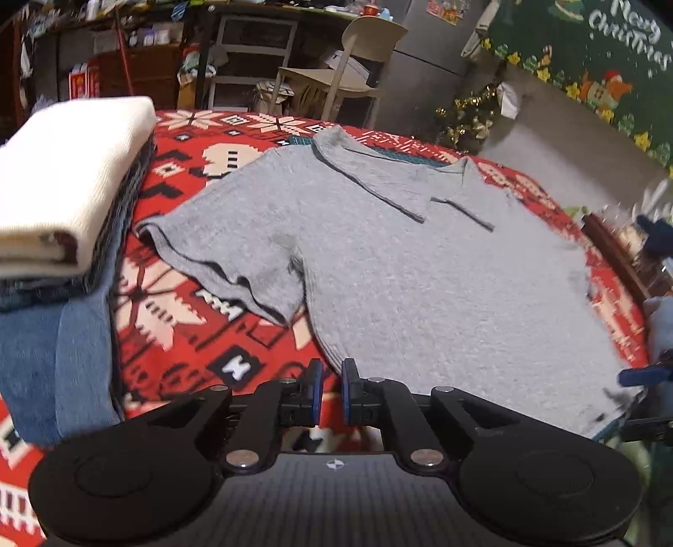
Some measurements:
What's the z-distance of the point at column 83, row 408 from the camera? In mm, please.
95 mm
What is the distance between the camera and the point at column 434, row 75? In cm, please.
142.1 cm
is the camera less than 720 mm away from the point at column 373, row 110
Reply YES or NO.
NO
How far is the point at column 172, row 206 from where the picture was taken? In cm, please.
23.3 cm
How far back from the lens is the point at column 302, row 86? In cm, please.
147.2 cm
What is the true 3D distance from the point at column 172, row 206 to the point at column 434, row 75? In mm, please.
1820 mm
